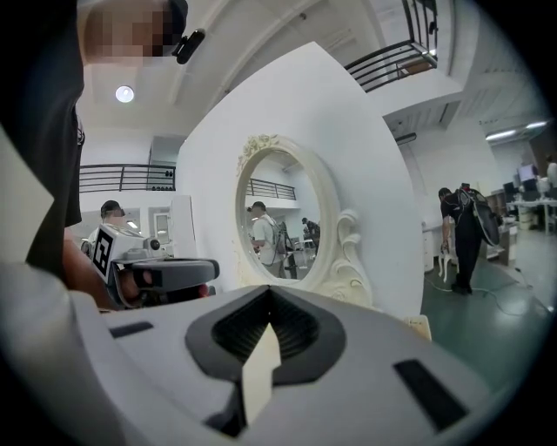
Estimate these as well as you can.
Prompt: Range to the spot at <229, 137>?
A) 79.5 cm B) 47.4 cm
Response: A

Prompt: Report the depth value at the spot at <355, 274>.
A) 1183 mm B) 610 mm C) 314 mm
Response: C

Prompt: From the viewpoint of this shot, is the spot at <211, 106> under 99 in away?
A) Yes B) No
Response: B

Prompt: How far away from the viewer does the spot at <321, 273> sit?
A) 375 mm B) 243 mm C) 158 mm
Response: A

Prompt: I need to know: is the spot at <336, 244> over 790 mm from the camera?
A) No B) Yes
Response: A

